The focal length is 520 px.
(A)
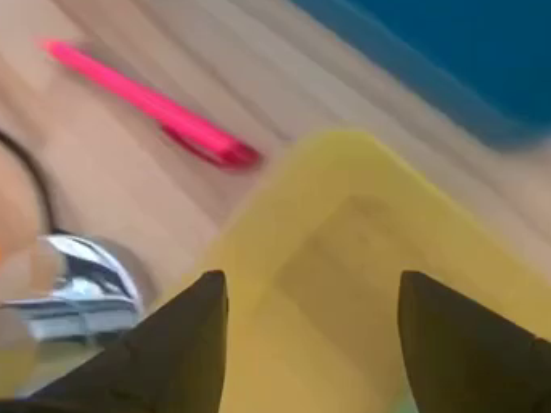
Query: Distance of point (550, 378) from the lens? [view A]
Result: about 6.4 cm
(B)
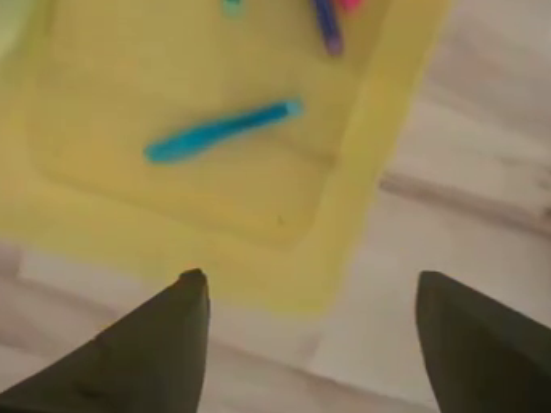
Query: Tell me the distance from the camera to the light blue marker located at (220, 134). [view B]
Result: about 28.6 cm
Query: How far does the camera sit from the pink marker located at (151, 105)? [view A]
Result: about 25.3 cm
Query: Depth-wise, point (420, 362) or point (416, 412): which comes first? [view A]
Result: point (420, 362)
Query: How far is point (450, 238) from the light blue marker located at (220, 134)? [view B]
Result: about 15.1 cm
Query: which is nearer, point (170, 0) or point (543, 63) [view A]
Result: point (543, 63)
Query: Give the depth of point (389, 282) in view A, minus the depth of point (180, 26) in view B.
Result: -5.9 cm
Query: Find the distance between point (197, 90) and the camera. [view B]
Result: about 28.4 cm
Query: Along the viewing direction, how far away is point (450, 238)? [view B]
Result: about 31.5 cm
